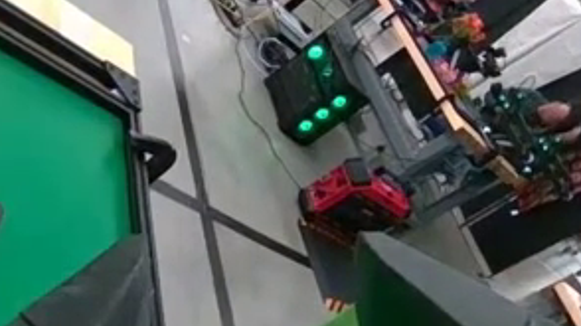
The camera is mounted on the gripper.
[INFO] closest between point x=216, y=46 and point x=168, y=293: point x=168, y=293
[INFO] point x=186, y=109 or point x=222, y=234 in front: point x=222, y=234
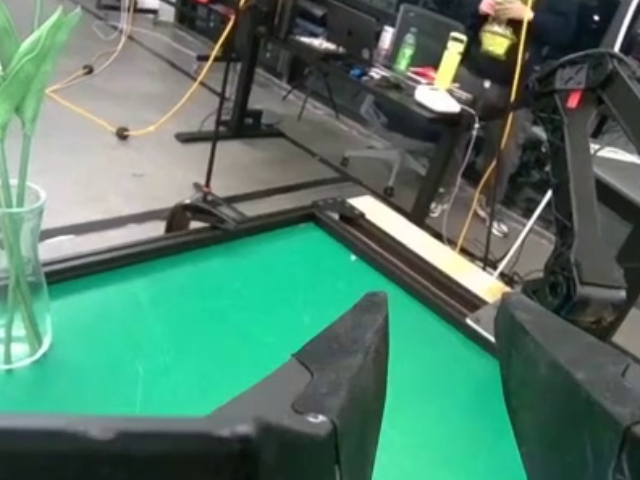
[INFO] closest between point x=76, y=149 and point x=312, y=176: point x=76, y=149
[INFO] point x=461, y=409 or point x=312, y=97 in front: point x=461, y=409
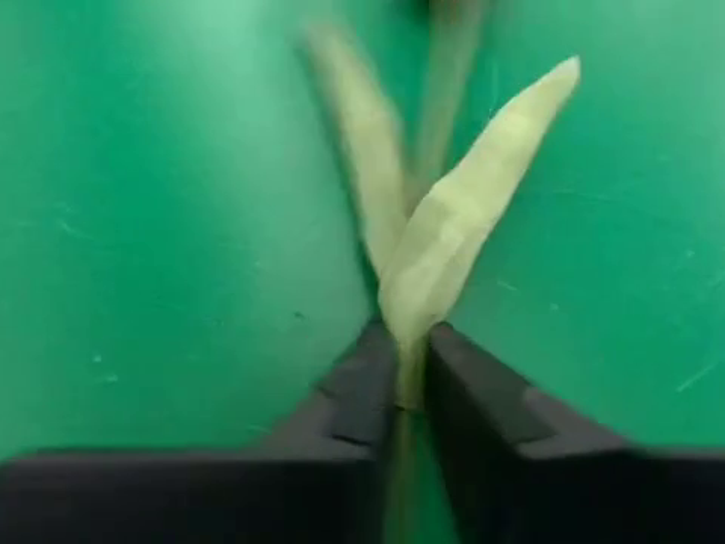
[INFO] closest between point x=234, y=30 and point x=394, y=457: point x=394, y=457
[INFO] point x=174, y=466 or point x=422, y=328 in front: point x=174, y=466
